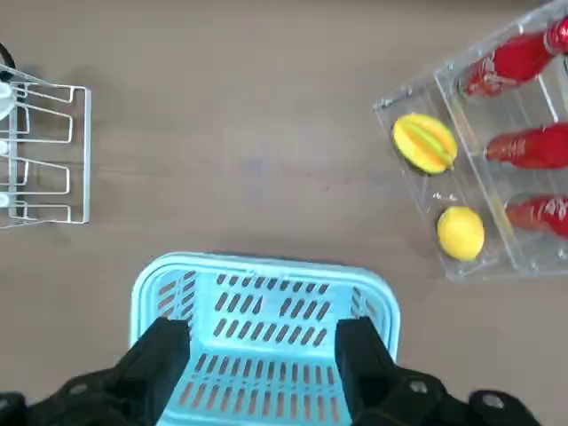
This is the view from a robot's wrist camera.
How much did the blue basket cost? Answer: I can't tell the basket's price from the photo.
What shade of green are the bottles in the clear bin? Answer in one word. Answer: Red
Compute the depth of the cup stand located at (53, 169) in camera coordinates. I need it in m. Answer: 0.586 meters
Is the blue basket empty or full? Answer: Empty
